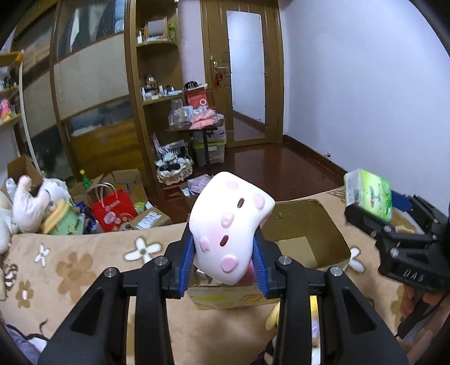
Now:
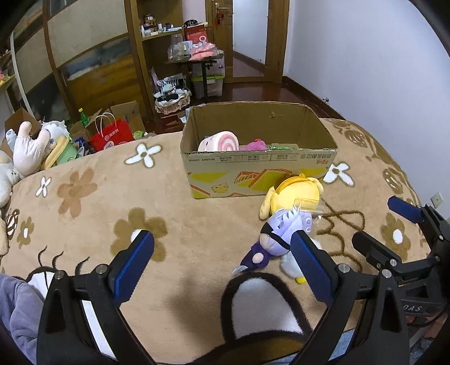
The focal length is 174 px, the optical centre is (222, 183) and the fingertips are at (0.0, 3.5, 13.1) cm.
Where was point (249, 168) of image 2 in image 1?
[255, 291]
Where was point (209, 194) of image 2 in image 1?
[213, 308]
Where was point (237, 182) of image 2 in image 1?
[242, 300]
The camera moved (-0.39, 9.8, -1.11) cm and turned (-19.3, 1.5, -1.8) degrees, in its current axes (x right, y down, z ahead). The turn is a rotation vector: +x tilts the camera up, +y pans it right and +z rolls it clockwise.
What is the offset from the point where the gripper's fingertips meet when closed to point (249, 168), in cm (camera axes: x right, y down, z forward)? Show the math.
Match in image 1: (255, 291)
Lens distortion: too large to triangulate
Depth ≈ 24.9 cm
Right of the camera = (x - centre x) · depth / focal length = (249 - 222) · 24.9 / 174 = 3.9 cm
Down from the camera = (y - centre y) · depth / focal length = (168 - 183) · 24.9 / 174 = -2.1 cm
Offset = (right, down, depth) - fingertips = (3.9, -2.1, 24.9) - (0.0, 3.5, 13.1) = (3.9, -5.6, 11.8) cm
Between the fingers? no
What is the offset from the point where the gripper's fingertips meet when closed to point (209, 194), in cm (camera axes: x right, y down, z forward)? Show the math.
Match in image 1: (213, 308)
Lens distortion: too large to triangulate
Depth ≈ 30.1 cm
Right of the camera = (x - centre x) · depth / focal length = (209 - 222) · 30.1 / 174 = -2.2 cm
Down from the camera = (y - centre y) · depth / focal length = (194 - 183) · 30.1 / 174 = 1.9 cm
Offset = (right, down, depth) - fingertips = (-2.2, 1.9, 30.1) - (0.0, 3.5, 13.1) = (-2.2, -1.6, 17.0) cm
Between the fingers? no
